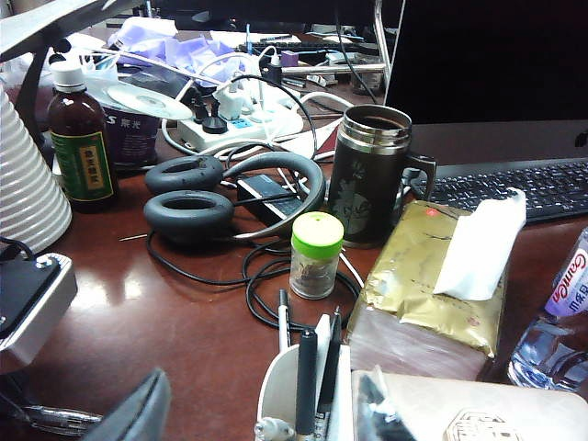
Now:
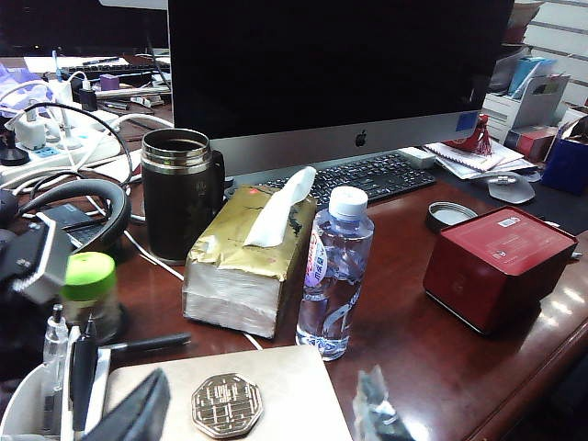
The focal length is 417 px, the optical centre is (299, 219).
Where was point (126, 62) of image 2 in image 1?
[299, 40]
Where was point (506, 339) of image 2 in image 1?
out of view
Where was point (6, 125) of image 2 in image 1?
[214, 94]
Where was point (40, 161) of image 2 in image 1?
[236, 131]
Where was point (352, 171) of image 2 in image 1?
[556, 175]
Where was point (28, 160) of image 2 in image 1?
[226, 129]
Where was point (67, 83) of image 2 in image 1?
[259, 57]
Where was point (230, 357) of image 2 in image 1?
[478, 388]
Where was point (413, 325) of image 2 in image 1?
out of view
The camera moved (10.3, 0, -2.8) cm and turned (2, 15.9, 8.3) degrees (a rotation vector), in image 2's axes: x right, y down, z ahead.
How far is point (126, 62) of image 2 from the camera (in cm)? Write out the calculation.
Same point in image 1: (299, 40)
Lens distortion: small
With the camera's turn undone = (299, 40) rotated by (-2, -15.9, -8.3) degrees = (155, 59)
Shift in x = 155 - 126 = 29 px
Pixels from centre = 155 - 299 = -144 px
Depth = (focal length * move right - pixels from centre * move ahead) / shift = (417 * 10.3 - (-144) * (-2.8)) / 29 = (4295.1 - 403.2) / 29 = 3891.9 / 29 = 134.2 cm
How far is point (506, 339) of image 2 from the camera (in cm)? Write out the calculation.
Same point in image 1: out of view, so can't triangulate
Depth by eye: about 49.4 cm
